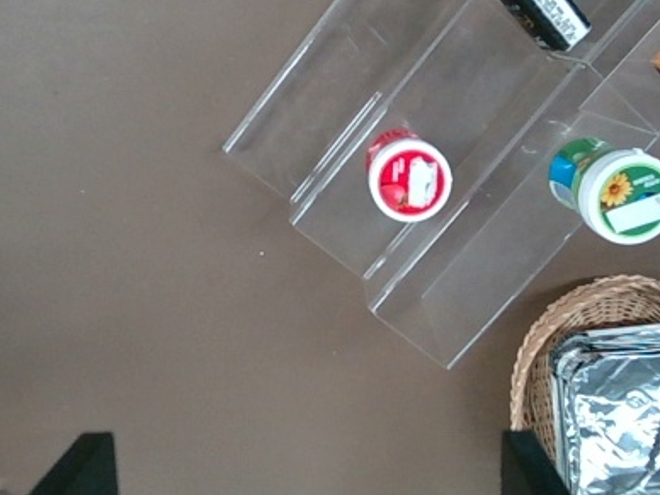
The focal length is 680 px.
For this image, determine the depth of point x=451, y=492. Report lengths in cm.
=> 70.9 centimeters
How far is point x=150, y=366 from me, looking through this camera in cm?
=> 66.2 centimeters
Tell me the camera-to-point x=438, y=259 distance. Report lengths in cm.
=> 62.0 centimeters
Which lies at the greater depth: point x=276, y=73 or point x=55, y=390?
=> point x=55, y=390
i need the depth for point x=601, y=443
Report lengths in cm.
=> 61.8 centimeters
